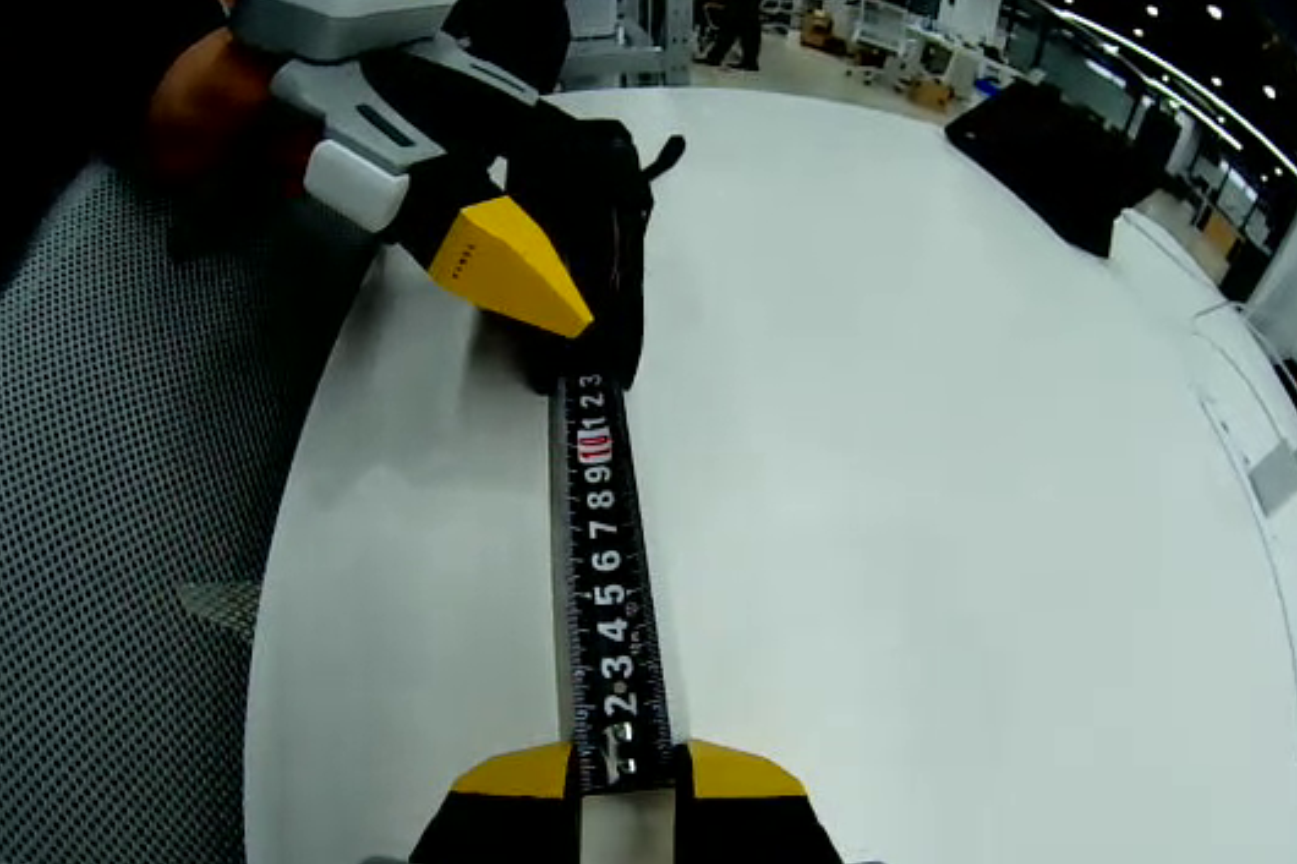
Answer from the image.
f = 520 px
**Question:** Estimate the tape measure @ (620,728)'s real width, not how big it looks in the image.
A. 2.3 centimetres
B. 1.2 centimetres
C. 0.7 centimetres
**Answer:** A

